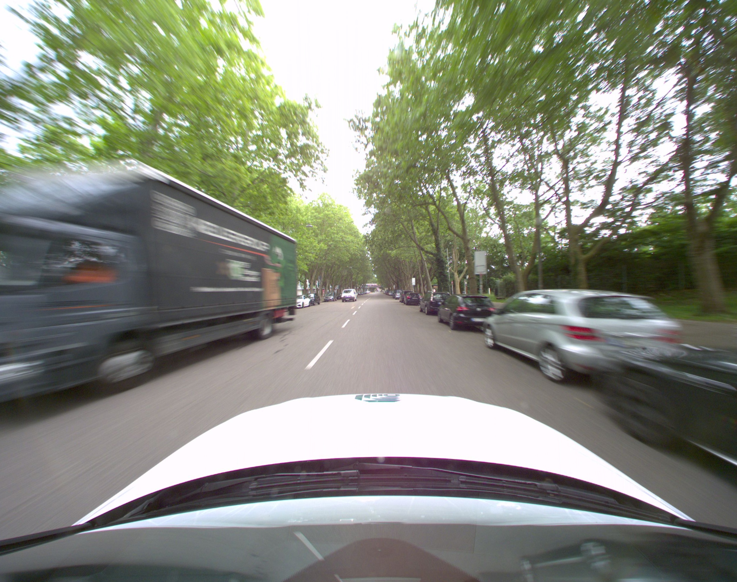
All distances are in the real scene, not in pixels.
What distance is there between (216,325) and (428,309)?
13.4m

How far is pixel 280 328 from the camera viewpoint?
10370 mm

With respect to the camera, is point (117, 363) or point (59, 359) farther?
point (117, 363)

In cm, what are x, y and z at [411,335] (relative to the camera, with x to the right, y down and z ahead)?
(128, 153, 934)

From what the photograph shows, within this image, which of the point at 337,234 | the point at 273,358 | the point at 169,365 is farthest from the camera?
the point at 337,234

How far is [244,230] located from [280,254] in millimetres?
2613

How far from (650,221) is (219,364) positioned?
86.1ft

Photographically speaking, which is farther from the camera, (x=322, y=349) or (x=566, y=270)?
(x=566, y=270)

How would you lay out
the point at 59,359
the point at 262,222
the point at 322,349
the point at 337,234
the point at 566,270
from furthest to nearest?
the point at 337,234 → the point at 566,270 → the point at 262,222 → the point at 322,349 → the point at 59,359

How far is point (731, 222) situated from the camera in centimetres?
1771

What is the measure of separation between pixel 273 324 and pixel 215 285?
12.0 ft

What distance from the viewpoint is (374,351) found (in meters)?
6.93

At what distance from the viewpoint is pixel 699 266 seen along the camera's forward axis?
15850 mm

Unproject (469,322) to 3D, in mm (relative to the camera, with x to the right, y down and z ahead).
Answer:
(3662, 1230, 10502)

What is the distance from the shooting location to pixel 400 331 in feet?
33.6

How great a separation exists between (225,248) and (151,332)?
2.52 m

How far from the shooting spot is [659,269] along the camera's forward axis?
57.4ft

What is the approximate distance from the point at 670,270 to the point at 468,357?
67.7 ft

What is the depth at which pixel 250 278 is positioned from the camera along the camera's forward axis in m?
8.28

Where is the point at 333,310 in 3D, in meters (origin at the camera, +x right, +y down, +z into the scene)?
(-3.17, 1.65, 21.95)

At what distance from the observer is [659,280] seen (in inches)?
696

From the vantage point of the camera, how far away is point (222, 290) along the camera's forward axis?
22.2 ft
